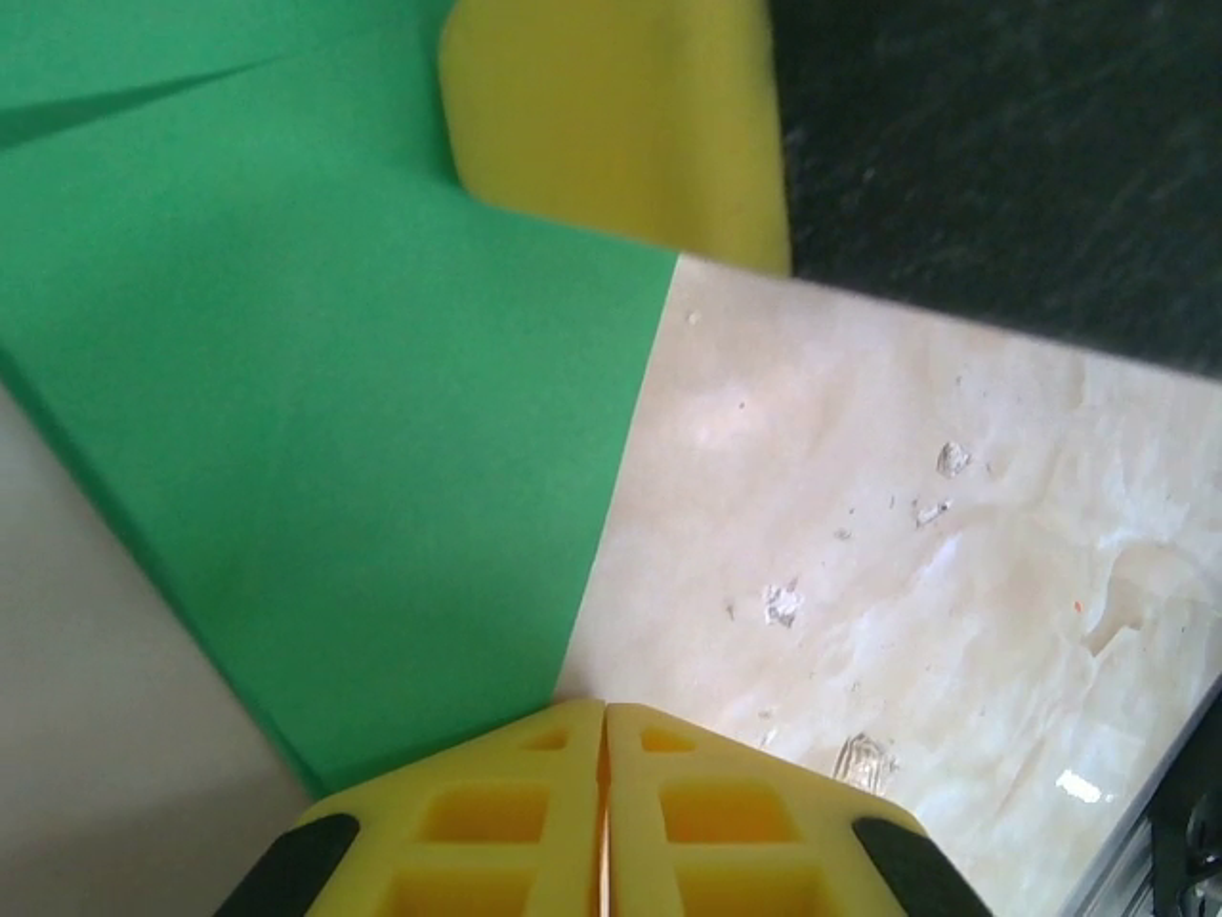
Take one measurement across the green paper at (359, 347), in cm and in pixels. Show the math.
Real span ≈ 6.5 cm
Endpoints: (174, 98), (570, 629)
Apparent span = √((570 − 174)² + (629 − 98)²) = 662 px
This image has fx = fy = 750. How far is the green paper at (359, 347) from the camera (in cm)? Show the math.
Distance from the camera = focal length × real span ÷ apparent span = 750 × 6.5 ÷ 662 = 7.4 cm
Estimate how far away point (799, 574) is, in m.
0.11
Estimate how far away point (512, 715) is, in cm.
8.7
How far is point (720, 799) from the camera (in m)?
0.07
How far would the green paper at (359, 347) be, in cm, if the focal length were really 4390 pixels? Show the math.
Distance from the camera = focal length × real span ÷ apparent span = 4390 × 6.5 ÷ 662 = 43.1 cm
